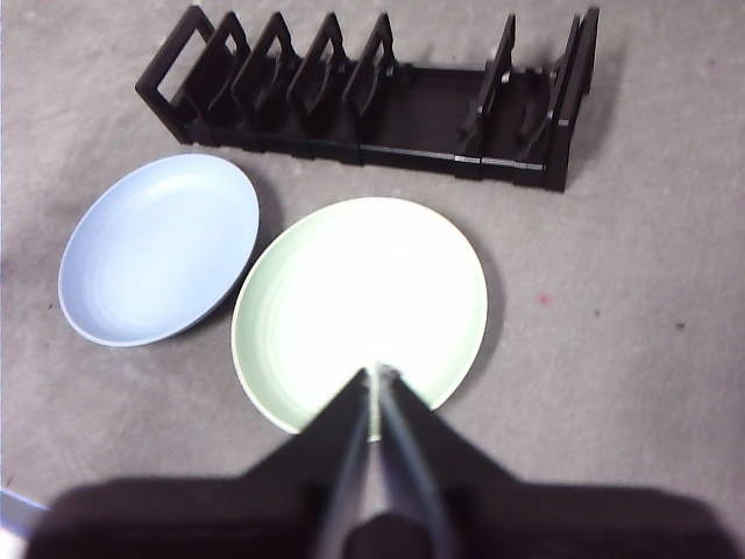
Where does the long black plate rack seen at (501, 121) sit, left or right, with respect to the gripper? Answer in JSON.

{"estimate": "right"}

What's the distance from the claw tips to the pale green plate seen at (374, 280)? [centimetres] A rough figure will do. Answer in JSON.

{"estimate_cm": 30}

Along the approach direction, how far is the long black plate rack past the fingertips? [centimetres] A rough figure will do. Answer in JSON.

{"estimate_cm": 36}

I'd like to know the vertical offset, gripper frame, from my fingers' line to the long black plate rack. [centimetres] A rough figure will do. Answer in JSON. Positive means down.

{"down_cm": -3}

